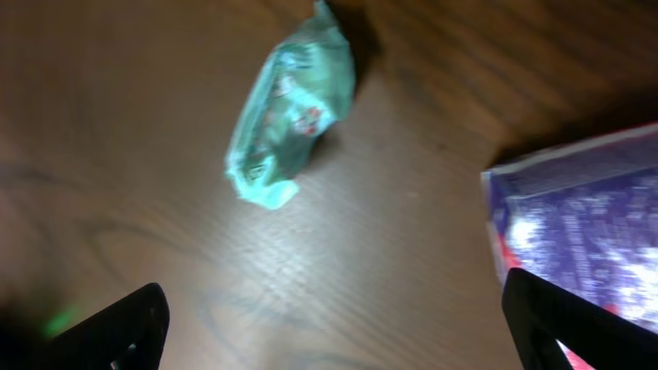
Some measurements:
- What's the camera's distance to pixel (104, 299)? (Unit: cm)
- About 30.0 cm
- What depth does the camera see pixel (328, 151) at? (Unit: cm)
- About 22.0 cm
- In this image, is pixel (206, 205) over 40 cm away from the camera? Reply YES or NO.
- NO
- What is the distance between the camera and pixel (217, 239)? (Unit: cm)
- About 25.7 cm
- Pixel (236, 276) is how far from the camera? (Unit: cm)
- About 26.2 cm
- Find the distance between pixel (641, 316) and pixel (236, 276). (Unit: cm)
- About 23.9 cm
